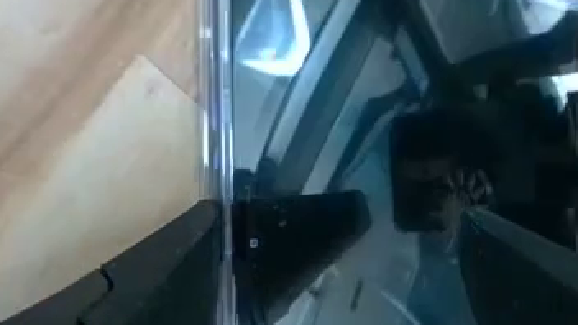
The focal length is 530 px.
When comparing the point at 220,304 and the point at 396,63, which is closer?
the point at 220,304

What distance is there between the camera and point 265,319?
4.52 inches

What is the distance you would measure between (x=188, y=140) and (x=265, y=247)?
0.030 metres

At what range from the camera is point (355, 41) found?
0.129 m

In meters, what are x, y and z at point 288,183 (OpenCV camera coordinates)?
(0.000, 0.004, 0.116)

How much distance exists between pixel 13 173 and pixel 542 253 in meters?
0.079

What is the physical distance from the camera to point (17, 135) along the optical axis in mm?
76

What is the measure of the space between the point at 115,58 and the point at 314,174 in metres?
0.053

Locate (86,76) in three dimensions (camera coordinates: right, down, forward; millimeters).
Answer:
(-31, -13, 82)

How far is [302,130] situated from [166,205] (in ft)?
0.119

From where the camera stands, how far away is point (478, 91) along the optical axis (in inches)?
6.33

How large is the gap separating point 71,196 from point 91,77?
0.018m

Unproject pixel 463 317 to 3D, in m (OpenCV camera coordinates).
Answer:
(0.052, 0.046, 0.159)

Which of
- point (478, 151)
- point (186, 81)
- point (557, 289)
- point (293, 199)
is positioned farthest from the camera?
point (478, 151)

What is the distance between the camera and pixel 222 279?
0.106m

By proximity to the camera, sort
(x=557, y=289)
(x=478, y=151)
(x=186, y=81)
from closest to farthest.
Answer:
(x=557, y=289) < (x=186, y=81) < (x=478, y=151)

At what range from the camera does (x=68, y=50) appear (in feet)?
0.263

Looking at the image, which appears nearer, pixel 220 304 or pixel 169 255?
pixel 169 255

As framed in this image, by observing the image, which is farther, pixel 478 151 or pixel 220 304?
pixel 478 151

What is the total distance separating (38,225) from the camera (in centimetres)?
8.0

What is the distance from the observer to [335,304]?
13.0cm

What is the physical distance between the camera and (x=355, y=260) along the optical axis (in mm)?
133

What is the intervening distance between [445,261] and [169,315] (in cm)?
9.8
